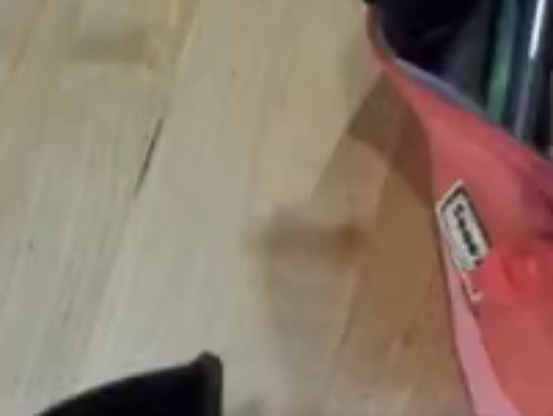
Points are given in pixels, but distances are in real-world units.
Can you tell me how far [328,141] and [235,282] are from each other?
0.07m

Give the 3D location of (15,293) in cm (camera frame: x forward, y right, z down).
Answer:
(38.2, -10.1, 3.3)

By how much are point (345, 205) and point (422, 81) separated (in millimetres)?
91

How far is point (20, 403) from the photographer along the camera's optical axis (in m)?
0.37

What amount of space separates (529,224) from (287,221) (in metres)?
0.10

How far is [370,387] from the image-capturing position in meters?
0.36

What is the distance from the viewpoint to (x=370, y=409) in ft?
1.17

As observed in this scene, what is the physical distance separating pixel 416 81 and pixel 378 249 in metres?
0.09

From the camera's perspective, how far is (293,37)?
40.8cm

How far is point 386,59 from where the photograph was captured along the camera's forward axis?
0.30m

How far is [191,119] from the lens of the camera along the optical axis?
40.0 centimetres

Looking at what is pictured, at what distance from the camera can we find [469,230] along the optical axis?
0.33m

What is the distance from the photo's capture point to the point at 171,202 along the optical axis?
0.39m

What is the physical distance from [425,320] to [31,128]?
0.17 meters

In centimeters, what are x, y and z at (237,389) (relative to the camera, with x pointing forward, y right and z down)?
(36.3, -1.4, 6.7)

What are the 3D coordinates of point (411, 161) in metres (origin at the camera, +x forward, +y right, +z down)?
(0.387, 0.051, -0.017)

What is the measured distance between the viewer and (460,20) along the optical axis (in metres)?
0.30
